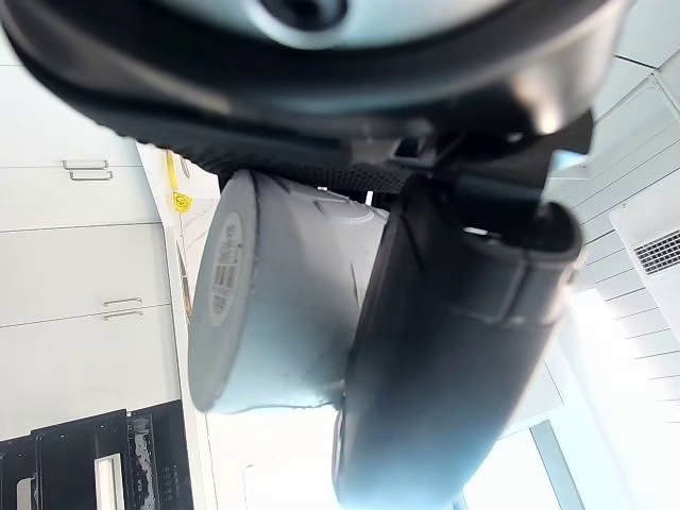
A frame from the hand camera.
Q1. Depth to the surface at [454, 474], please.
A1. 6.7 centimetres

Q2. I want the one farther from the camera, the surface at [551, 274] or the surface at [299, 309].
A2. the surface at [299, 309]

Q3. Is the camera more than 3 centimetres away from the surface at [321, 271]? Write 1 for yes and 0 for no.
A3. 1

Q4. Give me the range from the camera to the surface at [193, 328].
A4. 8.8 centimetres

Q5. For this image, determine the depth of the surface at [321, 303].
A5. 7.3 centimetres

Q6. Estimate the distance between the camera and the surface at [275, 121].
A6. 5.0 centimetres

